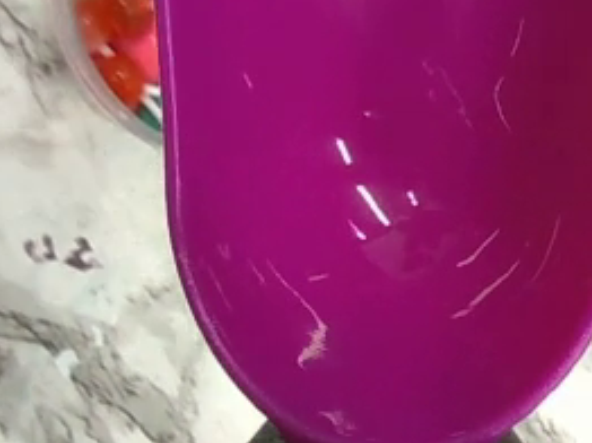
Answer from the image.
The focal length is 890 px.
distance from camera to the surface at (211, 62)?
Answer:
Around 12.0cm
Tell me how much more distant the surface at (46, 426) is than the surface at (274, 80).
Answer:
Around 16.4cm
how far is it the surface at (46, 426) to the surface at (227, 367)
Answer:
Around 19.2cm
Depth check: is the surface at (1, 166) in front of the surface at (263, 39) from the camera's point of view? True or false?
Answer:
False
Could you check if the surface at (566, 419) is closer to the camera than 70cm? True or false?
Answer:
True
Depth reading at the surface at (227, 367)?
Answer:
Around 11.7cm
